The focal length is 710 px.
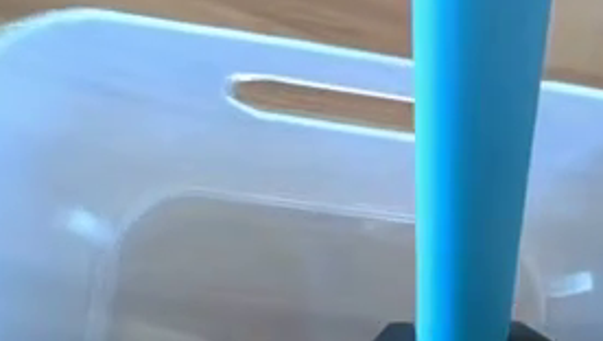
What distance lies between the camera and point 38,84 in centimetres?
20.2

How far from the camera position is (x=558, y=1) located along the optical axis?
218mm

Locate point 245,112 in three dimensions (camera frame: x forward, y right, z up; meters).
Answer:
(0.204, -0.015, 0.016)

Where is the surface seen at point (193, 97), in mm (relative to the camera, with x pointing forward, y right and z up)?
(204, -29, 20)

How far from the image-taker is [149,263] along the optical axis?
0.194 metres

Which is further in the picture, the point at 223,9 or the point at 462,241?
the point at 223,9

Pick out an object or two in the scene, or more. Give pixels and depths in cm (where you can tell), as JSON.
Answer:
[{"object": "blue utensil", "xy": [462, 95], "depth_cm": 7.2}, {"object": "clear bin", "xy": [119, 291]}]

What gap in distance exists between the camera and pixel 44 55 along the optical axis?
0.203 m

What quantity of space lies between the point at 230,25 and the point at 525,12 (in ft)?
0.491

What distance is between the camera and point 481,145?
0.242 ft

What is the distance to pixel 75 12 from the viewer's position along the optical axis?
207 millimetres

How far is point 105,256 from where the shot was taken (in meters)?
0.193

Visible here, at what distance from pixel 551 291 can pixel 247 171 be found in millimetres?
94

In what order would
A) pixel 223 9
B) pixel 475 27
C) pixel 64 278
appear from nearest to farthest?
pixel 475 27
pixel 64 278
pixel 223 9

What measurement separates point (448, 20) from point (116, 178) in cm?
14.4

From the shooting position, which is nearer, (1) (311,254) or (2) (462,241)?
(2) (462,241)

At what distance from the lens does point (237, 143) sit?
0.663 feet
